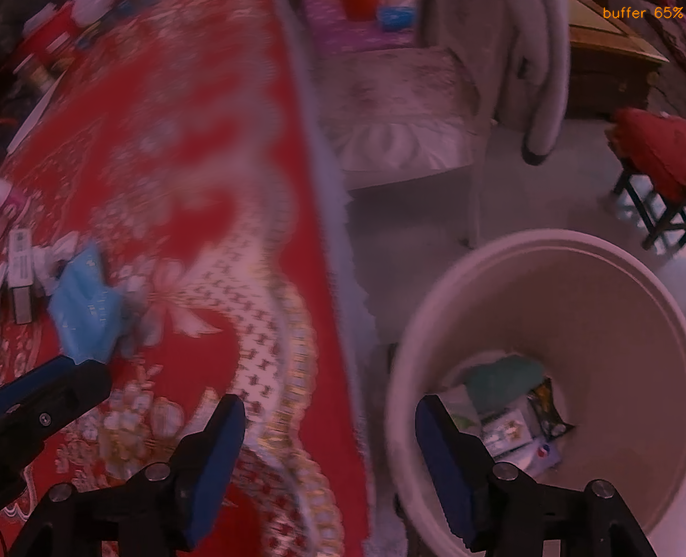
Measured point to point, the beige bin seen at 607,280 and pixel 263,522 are 30.4 centimetres apart.
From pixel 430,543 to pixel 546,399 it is 30.9 centimetres.
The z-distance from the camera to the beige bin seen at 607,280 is 23.4 centimetres.
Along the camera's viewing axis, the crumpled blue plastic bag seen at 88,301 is 20.0 centimetres out.
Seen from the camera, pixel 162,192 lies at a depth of 27.2 centimetres.
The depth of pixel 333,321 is 21.8 centimetres.
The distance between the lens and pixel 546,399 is 38.5 centimetres.
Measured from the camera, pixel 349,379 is 20.9 centimetres away.
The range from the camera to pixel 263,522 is 14.5 centimetres.
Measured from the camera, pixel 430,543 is 16.1 centimetres away.
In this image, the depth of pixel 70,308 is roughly 20.6 centimetres.
